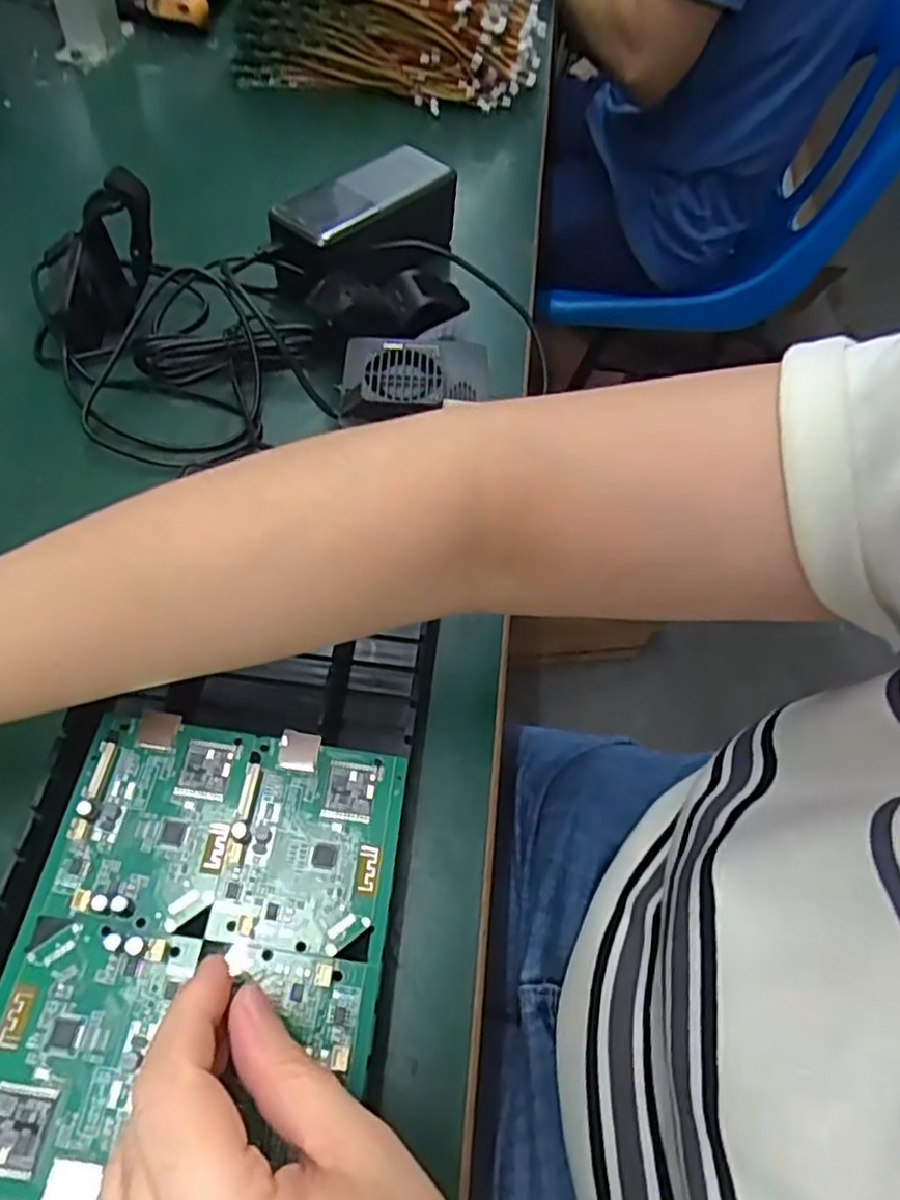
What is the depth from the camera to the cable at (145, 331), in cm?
39.9
